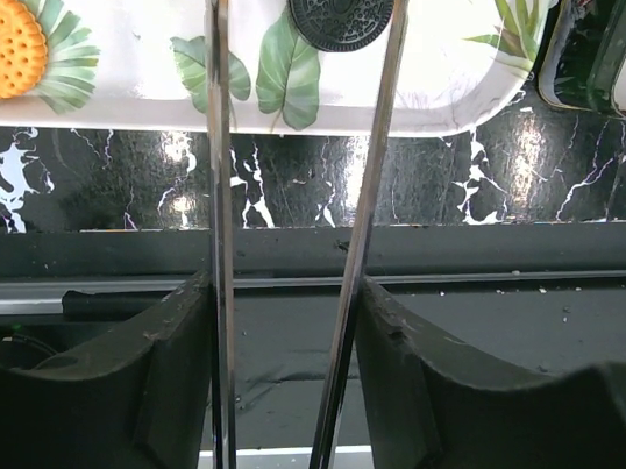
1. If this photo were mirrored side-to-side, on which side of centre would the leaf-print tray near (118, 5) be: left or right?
Right.
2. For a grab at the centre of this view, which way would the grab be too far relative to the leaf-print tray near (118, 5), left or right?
Right.
